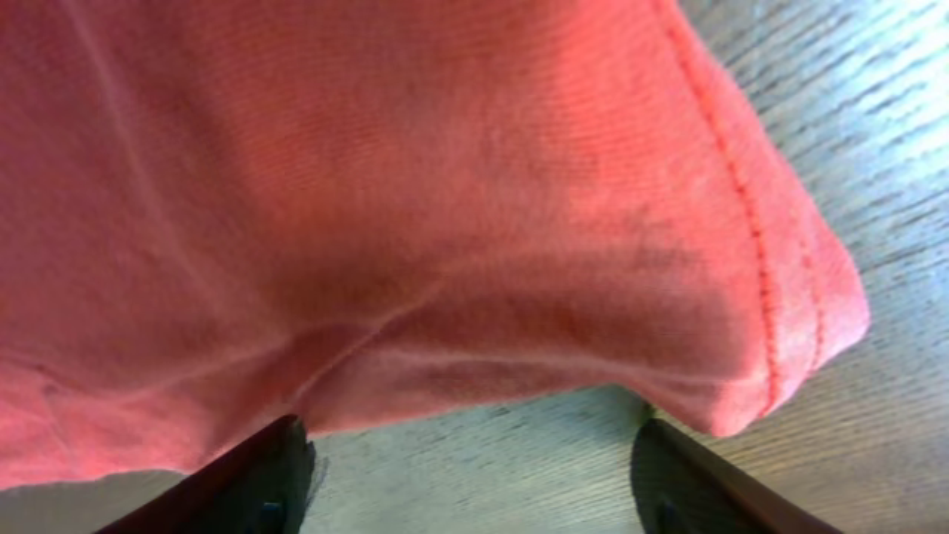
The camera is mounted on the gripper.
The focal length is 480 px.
Q1. Compute the x-y correction (gripper frame, no approach) needed to point the gripper at the fabric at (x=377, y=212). (in cm)
A1. left: 1.2, up: 5.1

Q2. Tell me the distance between the camera and the fabric. (in cm)
A2. 6.4

